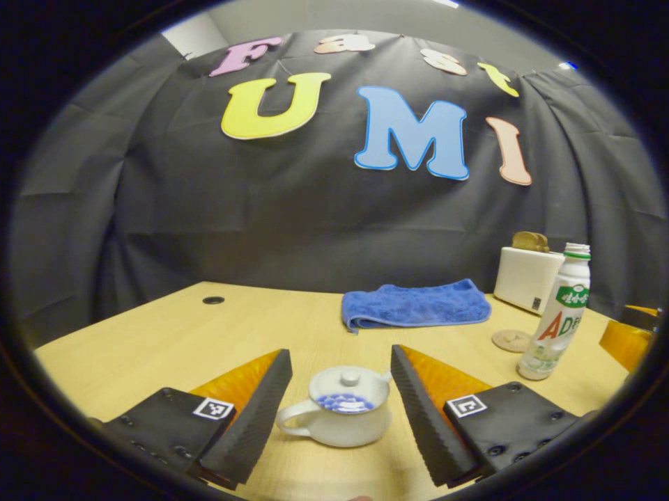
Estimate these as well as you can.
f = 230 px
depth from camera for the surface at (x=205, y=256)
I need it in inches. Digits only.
24.3
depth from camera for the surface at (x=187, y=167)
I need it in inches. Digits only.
21.7
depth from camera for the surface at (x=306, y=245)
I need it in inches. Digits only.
23.6
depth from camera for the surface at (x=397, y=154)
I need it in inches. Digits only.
21.3
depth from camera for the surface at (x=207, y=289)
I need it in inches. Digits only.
23.3
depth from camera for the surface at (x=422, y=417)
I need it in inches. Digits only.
2.4
